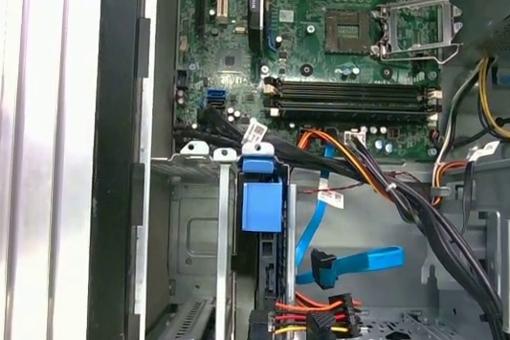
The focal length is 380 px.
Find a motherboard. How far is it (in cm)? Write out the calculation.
Position in the image: (284, 28)
Edge pixels: (178, 47), (433, 54)
Apparent size = sqrt((433 - 178)**2 + (54 - 47)**2) = 255 px
Actual size ~ 23.3 cm
Depth = focal length * actual size / apparent size = 380 * 23.3 / 255 = 34.7 cm
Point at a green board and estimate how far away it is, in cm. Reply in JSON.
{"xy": [216, 59], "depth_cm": 35.0}
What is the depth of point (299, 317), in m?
0.203
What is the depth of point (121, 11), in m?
0.191
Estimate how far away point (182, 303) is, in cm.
35.2
